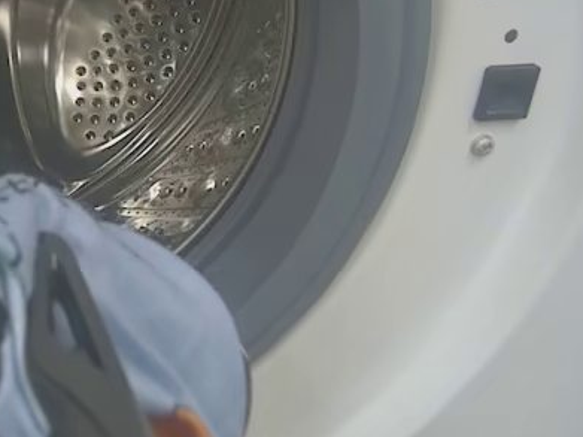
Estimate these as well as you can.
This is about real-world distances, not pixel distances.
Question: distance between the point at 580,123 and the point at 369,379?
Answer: 13 centimetres.

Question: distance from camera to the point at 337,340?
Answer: 34 centimetres.

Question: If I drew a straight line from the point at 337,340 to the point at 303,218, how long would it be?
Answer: 7 centimetres.

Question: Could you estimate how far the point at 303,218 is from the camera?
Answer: 30 centimetres.

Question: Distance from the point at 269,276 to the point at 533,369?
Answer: 12 centimetres.

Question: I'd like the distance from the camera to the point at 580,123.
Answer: 31 centimetres.

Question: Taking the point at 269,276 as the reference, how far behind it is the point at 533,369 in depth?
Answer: 6 centimetres.

